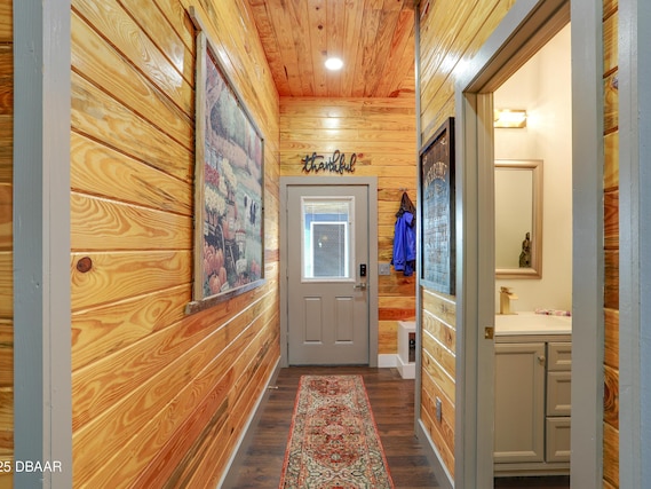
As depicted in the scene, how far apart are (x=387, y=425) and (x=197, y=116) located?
2.46 meters

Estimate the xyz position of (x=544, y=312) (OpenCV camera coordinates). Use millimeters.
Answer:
(1535, 474, 2346)

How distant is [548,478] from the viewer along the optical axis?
1966 mm

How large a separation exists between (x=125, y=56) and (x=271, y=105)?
8.79 feet

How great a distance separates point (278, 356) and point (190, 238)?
2.80m

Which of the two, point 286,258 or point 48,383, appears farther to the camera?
point 286,258

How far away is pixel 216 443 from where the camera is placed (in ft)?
5.62

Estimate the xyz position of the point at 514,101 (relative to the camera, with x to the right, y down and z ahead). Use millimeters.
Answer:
(1432, -1083, 2541)

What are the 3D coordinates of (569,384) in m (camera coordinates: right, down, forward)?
(1.39, 0.80, 1.91)

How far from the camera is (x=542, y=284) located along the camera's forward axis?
8.01 ft

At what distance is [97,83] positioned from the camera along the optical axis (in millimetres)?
825

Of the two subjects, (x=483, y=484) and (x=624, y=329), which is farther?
(x=483, y=484)

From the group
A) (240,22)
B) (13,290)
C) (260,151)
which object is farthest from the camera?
(260,151)

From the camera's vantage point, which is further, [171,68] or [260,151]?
[260,151]

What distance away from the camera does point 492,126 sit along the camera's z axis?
1647 mm

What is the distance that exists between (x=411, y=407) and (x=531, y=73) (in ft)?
9.21

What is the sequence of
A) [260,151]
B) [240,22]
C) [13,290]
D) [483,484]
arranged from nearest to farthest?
1. [13,290]
2. [483,484]
3. [240,22]
4. [260,151]

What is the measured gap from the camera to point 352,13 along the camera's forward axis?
8.35 feet

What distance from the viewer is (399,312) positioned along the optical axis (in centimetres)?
394

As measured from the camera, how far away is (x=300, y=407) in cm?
291

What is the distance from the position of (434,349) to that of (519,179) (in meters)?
1.41

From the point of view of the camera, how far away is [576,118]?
0.91 metres

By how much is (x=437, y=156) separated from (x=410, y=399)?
2.19m
